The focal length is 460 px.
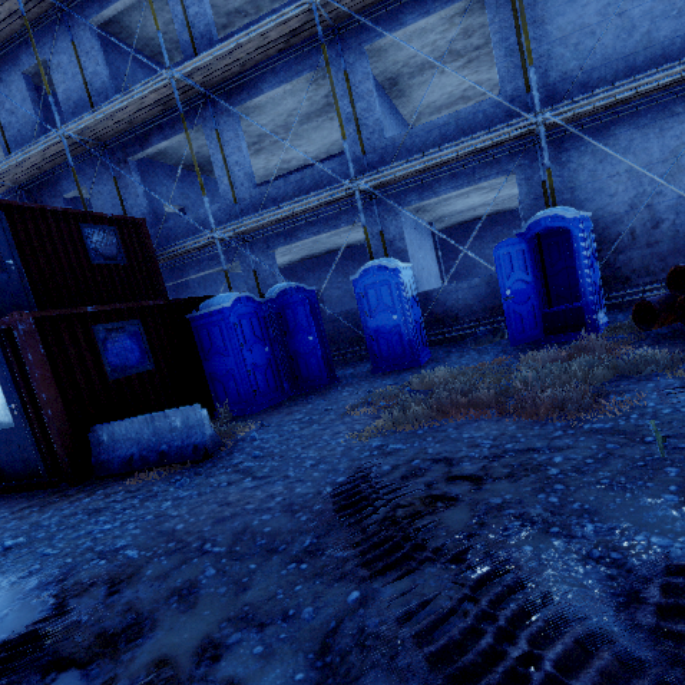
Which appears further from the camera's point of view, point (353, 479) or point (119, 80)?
point (119, 80)

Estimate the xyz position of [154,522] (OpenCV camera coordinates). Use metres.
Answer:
(-1.86, 1.79, 4.38)

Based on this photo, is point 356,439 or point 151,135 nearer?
point 356,439

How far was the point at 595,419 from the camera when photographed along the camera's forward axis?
4.29 metres

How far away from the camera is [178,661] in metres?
2.41

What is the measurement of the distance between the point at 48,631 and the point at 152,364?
6034 millimetres

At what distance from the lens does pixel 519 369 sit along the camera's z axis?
23.6ft

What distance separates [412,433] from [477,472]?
1532 mm

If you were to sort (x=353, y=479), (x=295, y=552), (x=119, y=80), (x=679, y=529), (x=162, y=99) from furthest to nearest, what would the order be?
(x=119, y=80) → (x=162, y=99) → (x=353, y=479) → (x=295, y=552) → (x=679, y=529)

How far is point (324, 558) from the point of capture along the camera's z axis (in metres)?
3.09

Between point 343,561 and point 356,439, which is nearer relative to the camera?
point 343,561

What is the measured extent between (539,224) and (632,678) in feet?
26.6

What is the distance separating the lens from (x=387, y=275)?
32.4 ft

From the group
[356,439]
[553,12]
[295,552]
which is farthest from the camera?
[553,12]

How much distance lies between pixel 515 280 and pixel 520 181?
4.04m

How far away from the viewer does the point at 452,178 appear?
11.9 m

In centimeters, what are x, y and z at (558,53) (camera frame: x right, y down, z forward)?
(480, -635, 1080)

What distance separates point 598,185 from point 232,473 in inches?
409

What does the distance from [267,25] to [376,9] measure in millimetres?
2700

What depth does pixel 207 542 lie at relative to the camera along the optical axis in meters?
3.68

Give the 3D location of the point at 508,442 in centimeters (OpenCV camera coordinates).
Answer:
(156, 96, 425)

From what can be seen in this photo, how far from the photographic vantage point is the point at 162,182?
1696 centimetres

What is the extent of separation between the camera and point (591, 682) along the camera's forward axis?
5.38 feet
